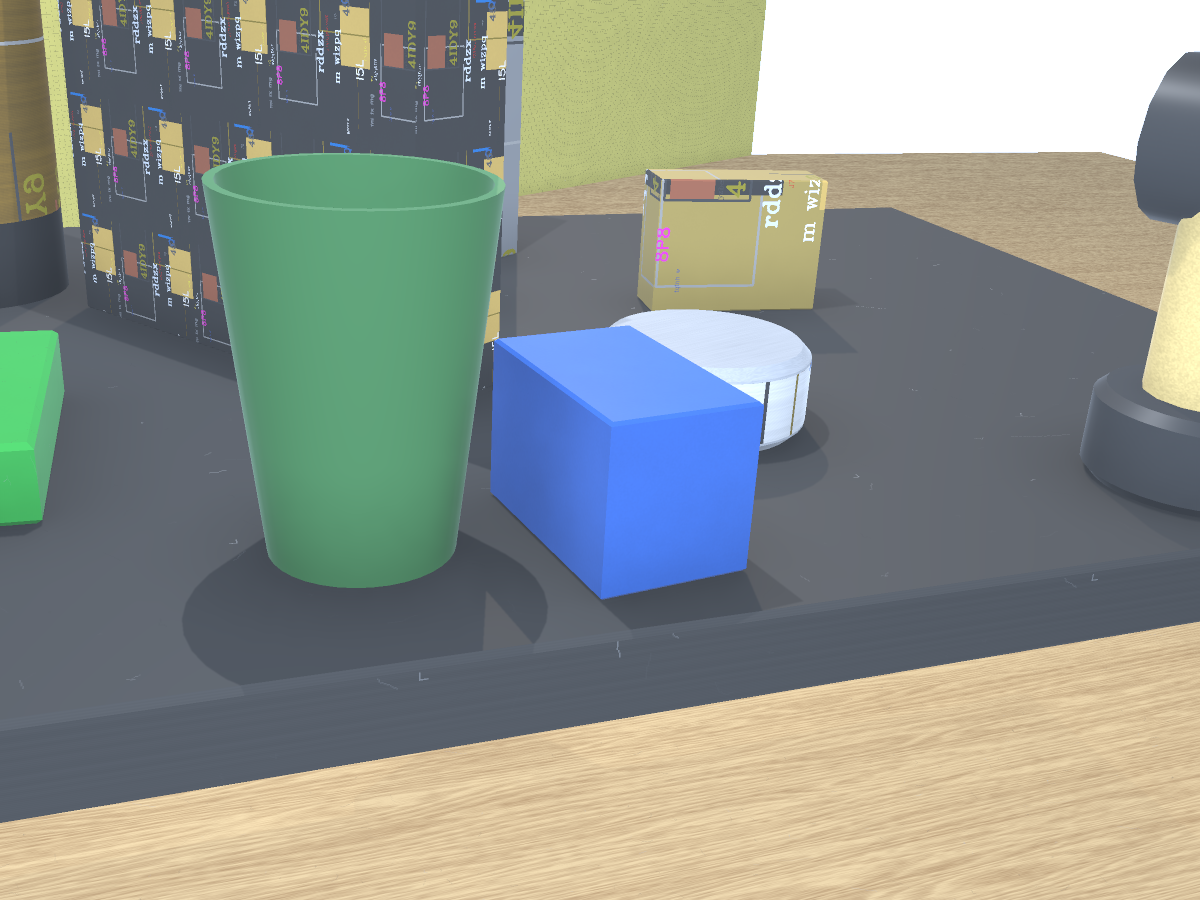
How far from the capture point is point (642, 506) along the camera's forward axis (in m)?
0.376

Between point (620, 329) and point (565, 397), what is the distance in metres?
0.067

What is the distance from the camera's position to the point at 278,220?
0.329 m

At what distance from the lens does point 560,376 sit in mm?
395

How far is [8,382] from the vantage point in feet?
1.459

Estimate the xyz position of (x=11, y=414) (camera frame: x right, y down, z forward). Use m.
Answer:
(-0.191, -0.012, 0.418)

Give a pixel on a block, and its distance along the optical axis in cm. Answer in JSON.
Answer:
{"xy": [624, 457], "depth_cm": 36.6}

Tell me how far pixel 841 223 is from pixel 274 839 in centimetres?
89.9

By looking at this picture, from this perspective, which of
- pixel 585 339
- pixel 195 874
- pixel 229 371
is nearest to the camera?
pixel 585 339

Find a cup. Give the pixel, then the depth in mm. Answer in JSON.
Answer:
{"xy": [356, 350], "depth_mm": 345}

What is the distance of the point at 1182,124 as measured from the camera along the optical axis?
439 millimetres

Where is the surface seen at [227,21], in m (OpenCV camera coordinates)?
(-0.147, -0.170, 0.511)

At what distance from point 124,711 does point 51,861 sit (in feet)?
3.761

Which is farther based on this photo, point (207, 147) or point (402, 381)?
point (207, 147)

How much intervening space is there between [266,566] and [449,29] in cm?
21.0

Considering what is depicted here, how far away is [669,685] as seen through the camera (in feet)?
1.240

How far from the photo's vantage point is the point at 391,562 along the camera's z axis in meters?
0.380

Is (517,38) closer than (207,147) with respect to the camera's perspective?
No

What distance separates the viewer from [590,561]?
38.4 cm
